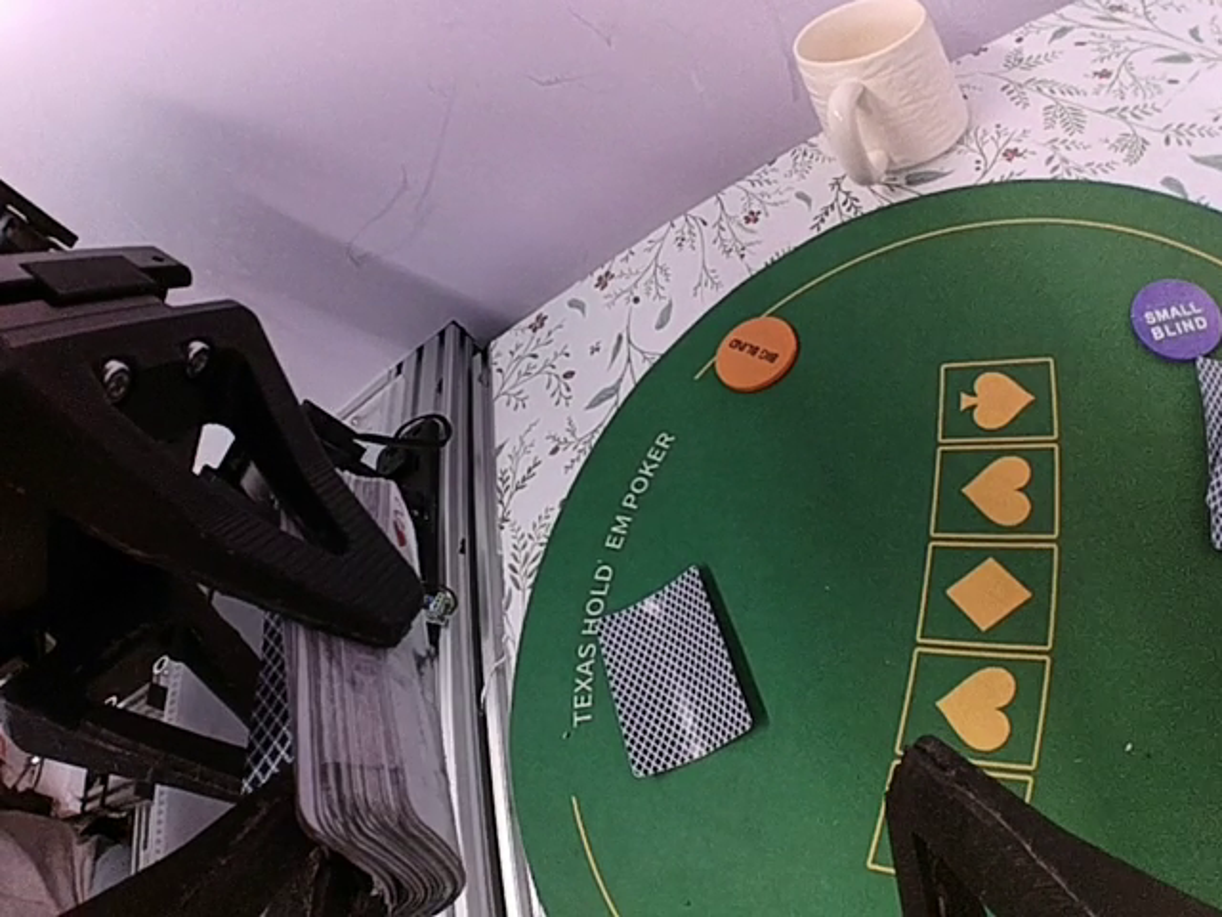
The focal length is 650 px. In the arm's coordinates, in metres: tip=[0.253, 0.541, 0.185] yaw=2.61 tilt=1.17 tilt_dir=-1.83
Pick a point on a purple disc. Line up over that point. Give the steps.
Purple disc: pixel (1177, 333)
Where the gripper would land: (864, 818)
Offset right in the image: about 0.194 m
Offset up in the image: about 0.151 m
Image right, in the arm's axes = (cos(yaw), sin(yaw)) = (cos(2.61), sin(2.61)) = (-0.862, 0.507)
Image up, in the arm's axes = (-sin(yaw), cos(yaw)) = (-0.507, -0.862)
Move = offset right * image right + offset up * image up = 0.194 * (-0.862, 0.507) + 0.151 * (-0.507, -0.862) = (-0.244, -0.032) m
Goal = tip + move = (0.253, 0.541) + (-0.244, -0.032) = (0.009, 0.509) m
Distance to move = sqrt((-0.244)^2 + (-0.032)^2) = 0.246 m
Lined up before the move (within 0.02 m)? 0.246 >= 0.02, so no
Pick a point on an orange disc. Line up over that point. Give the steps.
Orange disc: pixel (757, 352)
Where the gripper would land: (864, 818)
Offset right in the image: about -0.008 m
Offset up in the image: about 0.241 m
Image right, in the arm's axes = (cos(yaw), sin(yaw)) = (cos(2.61), sin(2.61)) = (-0.862, 0.507)
Image up, in the arm's axes = (-sin(yaw), cos(yaw)) = (-0.507, -0.862)
Move = offset right * image right + offset up * image up = -0.008 * (-0.862, 0.507) + 0.241 * (-0.507, -0.862) = (-0.115, -0.212) m
Goal = tip + move = (0.253, 0.541) + (-0.115, -0.212) = (0.138, 0.329) m
Distance to move = sqrt((-0.115)^2 + (-0.212)^2) = 0.241 m
Lined up before the move (within 0.02 m)? 0.241 >= 0.02, so no
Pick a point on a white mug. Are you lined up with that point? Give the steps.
White mug: pixel (898, 96)
Where the gripper would land: (864, 818)
Offset right in the image: about 0.132 m
Offset up in the image: about 0.341 m
Image right, in the arm's axes = (cos(yaw), sin(yaw)) = (cos(2.61), sin(2.61)) = (-0.862, 0.507)
Image up, in the arm's axes = (-sin(yaw), cos(yaw)) = (-0.507, -0.862)
Move = offset right * image right + offset up * image up = 0.132 * (-0.862, 0.507) + 0.341 * (-0.507, -0.862) = (-0.287, -0.227) m
Goal = tip + move = (0.253, 0.541) + (-0.287, -0.227) = (-0.034, 0.314) m
Distance to move = sqrt((-0.287)^2 + (-0.227)^2) = 0.366 m
Lined up (within 0.02 m)? 0.366 >= 0.02, so no
